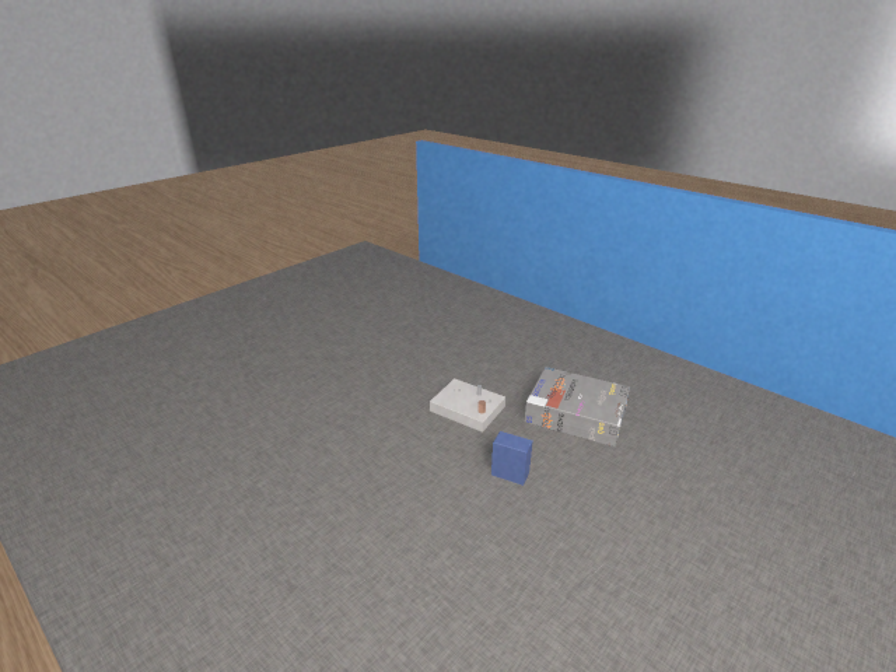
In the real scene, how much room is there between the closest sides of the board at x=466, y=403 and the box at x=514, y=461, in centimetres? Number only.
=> 5.8
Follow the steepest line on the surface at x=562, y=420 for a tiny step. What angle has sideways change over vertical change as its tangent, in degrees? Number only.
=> 0
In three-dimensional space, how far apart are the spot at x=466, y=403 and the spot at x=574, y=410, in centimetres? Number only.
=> 13.9
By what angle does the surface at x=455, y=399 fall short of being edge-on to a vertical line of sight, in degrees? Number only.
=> 89
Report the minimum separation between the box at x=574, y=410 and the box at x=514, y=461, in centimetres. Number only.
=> 8.6
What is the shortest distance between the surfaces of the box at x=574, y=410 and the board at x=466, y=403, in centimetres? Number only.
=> 3.4
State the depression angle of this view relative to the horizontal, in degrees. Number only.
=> 30
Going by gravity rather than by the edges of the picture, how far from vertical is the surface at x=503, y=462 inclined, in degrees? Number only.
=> 0
